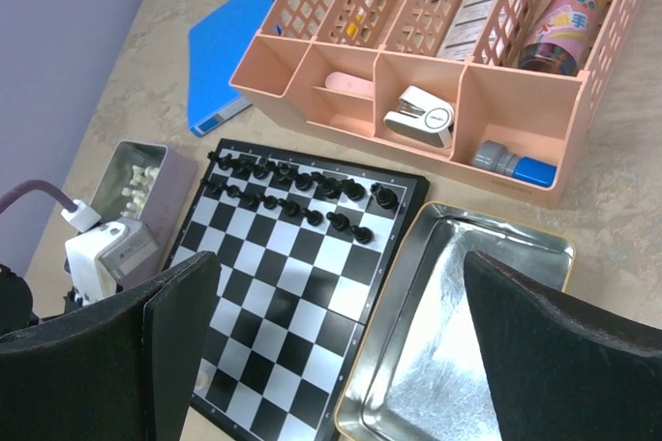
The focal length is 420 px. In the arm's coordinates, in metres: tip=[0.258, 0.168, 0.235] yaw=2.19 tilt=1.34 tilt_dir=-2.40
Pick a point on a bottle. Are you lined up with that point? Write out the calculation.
Bottle: at (555, 50)
Where the gripper would land if lowered vertically: (476, 335)
Offset right in the image ≈ 0.098 m
Offset up in the image ≈ 0.206 m
Image right, in the arm's axes = (cos(yaw), sin(yaw)) = (cos(2.19), sin(2.19)) = (-0.580, 0.814)
Image up, in the arm's axes = (-sin(yaw), cos(yaw)) = (-0.814, -0.580)
Move = offset right × image right + offset up × image up = 0.098 × (-0.580, 0.814) + 0.206 × (-0.814, -0.580) = (-0.225, -0.040) m
Target = tip + move = (0.258, 0.168) + (-0.225, -0.040) = (0.033, 0.128) m
Distance to move = √((-0.225)² + (-0.040)²) = 0.229 m
Lined up (within 0.02 m)? 0.229 ≥ 0.02, so no
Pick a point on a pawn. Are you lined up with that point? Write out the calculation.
Pawn: at (363, 236)
Where the gripper would land if lowered vertically: (476, 335)
Offset right in the image ≈ -0.084 m
Offset up in the image ≈ 0.091 m
Image right, in the arm's axes = (cos(yaw), sin(yaw)) = (cos(2.19), sin(2.19)) = (-0.580, 0.814)
Image up, in the arm's axes = (-sin(yaw), cos(yaw)) = (-0.814, -0.580)
Move = offset right × image right + offset up × image up = -0.084 × (-0.580, 0.814) + 0.091 × (-0.814, -0.580) = (-0.025, -0.121) m
Target = tip + move = (0.258, 0.168) + (-0.025, -0.121) = (0.233, 0.047) m
Distance to move = √((-0.025)² + (-0.121)²) = 0.124 m
Lined up (within 0.02 m)? 0.124 ≥ 0.02, so no
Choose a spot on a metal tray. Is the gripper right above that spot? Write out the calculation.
Metal tray: at (417, 394)
Where the gripper would land if lowered vertically: (476, 335)
Offset right in the image ≈ -0.053 m
Offset up in the image ≈ -0.041 m
Image right, in the arm's axes = (cos(yaw), sin(yaw)) = (cos(2.19), sin(2.19)) = (-0.580, 0.814)
Image up, in the arm's axes = (-sin(yaw), cos(yaw)) = (-0.814, -0.580)
Move = offset right × image right + offset up × image up = -0.053 × (-0.580, 0.814) + (-0.041) × (-0.814, -0.580) = (0.064, -0.019) m
Target = tip + move = (0.258, 0.168) + (0.064, -0.019) = (0.322, 0.149) m
Distance to move = √(0.064² + (-0.019)²) = 0.067 m
Lined up (within 0.02 m)? 0.067 ≥ 0.02, so no
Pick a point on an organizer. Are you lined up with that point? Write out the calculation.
Organizer: at (361, 26)
Where the gripper would land if lowered vertically: (476, 335)
Offset right in the image ≈ -0.071 m
Offset up in the image ≈ 0.324 m
Image right, in the arm's axes = (cos(yaw), sin(yaw)) = (cos(2.19), sin(2.19)) = (-0.580, 0.814)
Image up, in the arm's axes = (-sin(yaw), cos(yaw)) = (-0.814, -0.580)
Move = offset right × image right + offset up × image up = -0.071 × (-0.580, 0.814) + 0.324 × (-0.814, -0.580) = (-0.223, -0.246) m
Target = tip + move = (0.258, 0.168) + (-0.223, -0.246) = (0.035, -0.078) m
Distance to move = √((-0.223)² + (-0.246)²) = 0.332 m
Lined up (within 0.02 m)? 0.332 ≥ 0.02, so no
